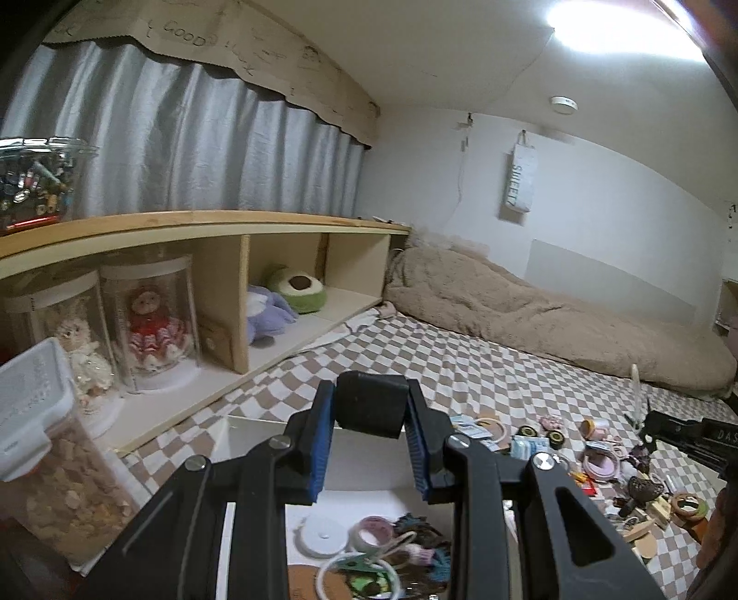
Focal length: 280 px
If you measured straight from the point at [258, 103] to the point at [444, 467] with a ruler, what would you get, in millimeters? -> 941 mm.
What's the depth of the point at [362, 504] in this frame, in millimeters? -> 305 mm.
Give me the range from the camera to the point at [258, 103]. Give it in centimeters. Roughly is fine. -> 62 cm.
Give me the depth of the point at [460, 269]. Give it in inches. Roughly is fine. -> 40 in.
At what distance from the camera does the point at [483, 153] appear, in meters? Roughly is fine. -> 1.07 m.
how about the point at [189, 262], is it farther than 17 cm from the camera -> Yep.
